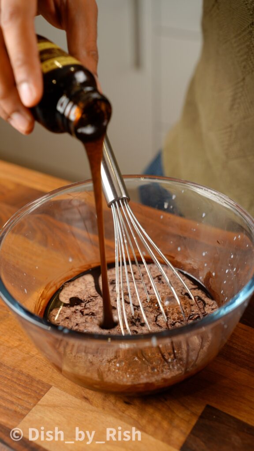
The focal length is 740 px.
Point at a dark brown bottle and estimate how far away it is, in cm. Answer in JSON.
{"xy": [70, 96], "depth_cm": 55.0}
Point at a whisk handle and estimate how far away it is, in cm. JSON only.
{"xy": [111, 176], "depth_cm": 68.8}
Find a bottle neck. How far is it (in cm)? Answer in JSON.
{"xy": [84, 113], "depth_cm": 55.6}
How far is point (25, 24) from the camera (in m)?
0.573
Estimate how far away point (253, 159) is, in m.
0.908
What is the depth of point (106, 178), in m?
0.688
